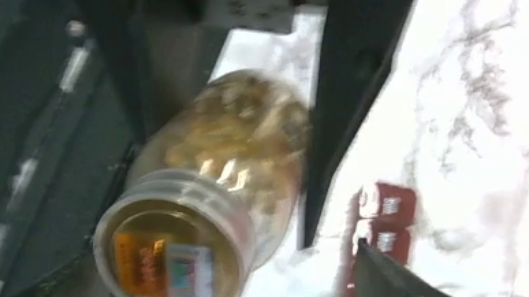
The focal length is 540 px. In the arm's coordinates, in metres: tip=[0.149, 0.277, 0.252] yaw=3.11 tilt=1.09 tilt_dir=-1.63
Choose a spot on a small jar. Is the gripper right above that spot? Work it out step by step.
Small jar: at (201, 215)
Where the gripper would land: (230, 262)
Offset right in the image ≈ -0.007 m
Offset up in the image ≈ 0.009 m
Image right, in the arm's axes = (cos(yaw), sin(yaw)) = (cos(3.11), sin(3.11)) = (-1.000, 0.032)
Image up, in the arm's axes = (-sin(yaw), cos(yaw)) = (-0.032, -1.000)
Move = offset right · image right + offset up · image up = -0.007 · (-1.000, 0.032) + 0.009 · (-0.032, -1.000) = (0.007, -0.009) m
Target = tip + move = (0.149, 0.277) + (0.007, -0.009) = (0.156, 0.268) m
Distance to move = √(0.007² + (-0.009)²) = 0.011 m
Lined up (within 0.02 m)? 0.011 < 0.02, so yes
